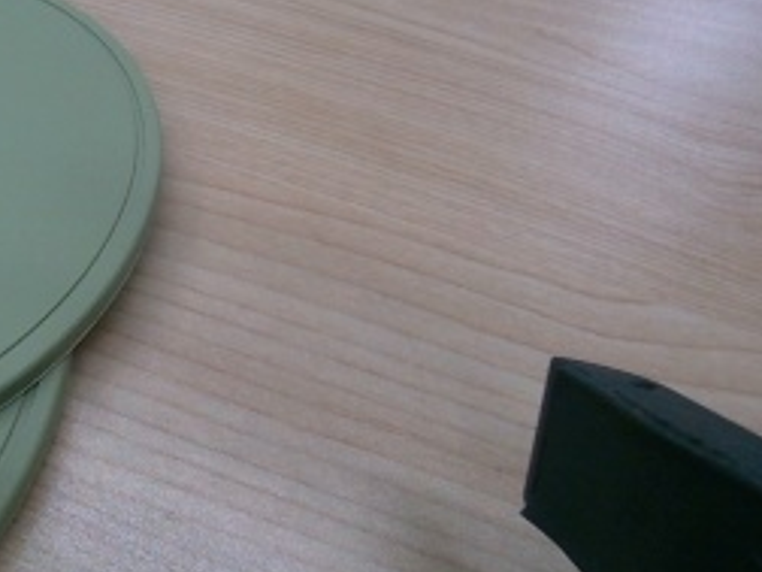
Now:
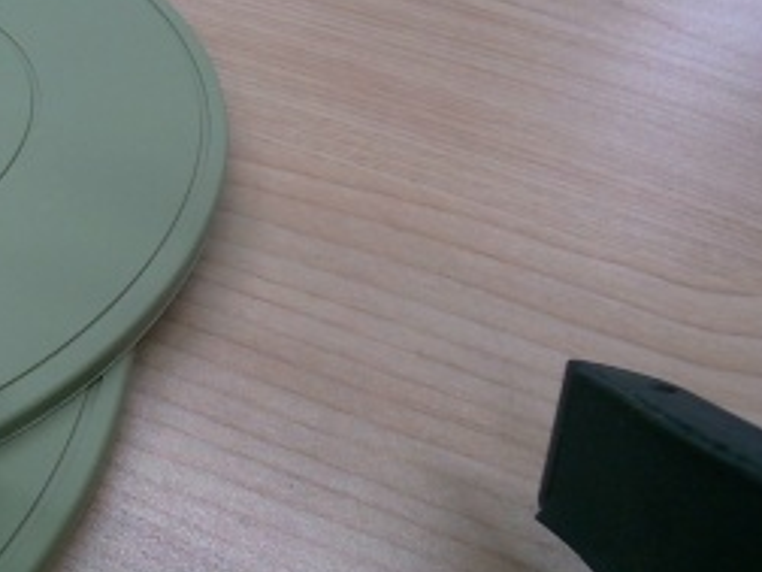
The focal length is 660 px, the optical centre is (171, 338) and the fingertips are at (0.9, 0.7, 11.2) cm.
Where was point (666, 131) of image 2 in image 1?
[577, 151]
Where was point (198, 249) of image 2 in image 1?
[134, 257]
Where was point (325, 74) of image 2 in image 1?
[262, 97]
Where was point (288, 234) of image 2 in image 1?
[221, 249]
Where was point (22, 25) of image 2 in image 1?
out of view
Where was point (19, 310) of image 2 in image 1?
out of view
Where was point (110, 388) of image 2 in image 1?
[45, 394]
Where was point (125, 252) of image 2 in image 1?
[60, 267]
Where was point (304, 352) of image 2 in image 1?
[232, 360]
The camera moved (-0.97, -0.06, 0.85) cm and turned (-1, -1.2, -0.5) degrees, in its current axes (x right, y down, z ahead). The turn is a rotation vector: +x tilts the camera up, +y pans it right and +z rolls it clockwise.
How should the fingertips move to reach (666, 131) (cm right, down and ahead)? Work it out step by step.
In image 1: (577, 151)
Lens distortion: small
With the camera's turn undone = (577, 151) rotated by (1, 1.2, 0.5) degrees = (600, 140)
Disparity in x = 600 - 666 = -66 px
Pixels from centre = 600 - 171 = 429 px
Depth = (focal length * move right - pixels from centre * move ahead) / disparity = (660 * (-0.97) - 429 * 0.85) / (-66) = (-640.2 - 364.65) / (-66) = -1004.85 / (-66) = 15.2 cm
Right of the camera ≈ 11.6 cm
Down from the camera ≈ -4.8 cm
From the fingertips = (right, down, depth) - fingertips = (11.6, -4.8, 15.2) - (0.9, 0.7, 11.2) = (10.7, -5.5, 4.0) cm
Would the fingertips close on that exact spot? no
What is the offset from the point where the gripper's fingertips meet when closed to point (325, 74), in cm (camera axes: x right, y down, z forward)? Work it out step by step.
In image 1: (262, 97)
Lens distortion: small
With the camera's turn undone = (262, 97) rotated by (1, 1.2, 0.5) degrees = (279, 84)
Disparity in x = 279 - 325 = -46 px
Pixels from centre = 279 - 171 = 108 px
Depth = (focal length * move right - pixels from centre * move ahead) / disparity = (660 * (-0.97) - 108 * 0.85) / (-46) = (-640.2 - 91.8) / (-46) = -732 / (-46) = 15.9 cm
Right of the camera = (x - centre x) * depth / focal length = (325 - 171) * 15.9 / 660 = 3.7 cm
Down from the camera = (y - centre y) * depth / focal length = (74 - 338) * 15.9 / 660 = -6.4 cm
From the fingertips = (right, down, depth) - fingertips = (3.7, -6.4, 15.9) - (0.9, 0.7, 11.2) = (2.8, -7.1, 4.7) cm
Would the fingertips close on that exact spot? no
